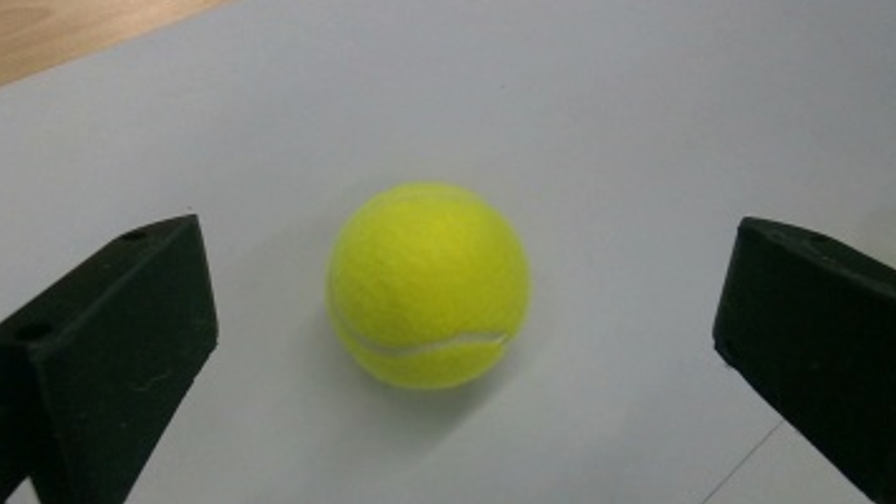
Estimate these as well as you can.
How much is the width of the fuzzy yellow-green tennis ball located at (429, 280)? [centimeters] Roughly is fine. Leave out the unit.
6
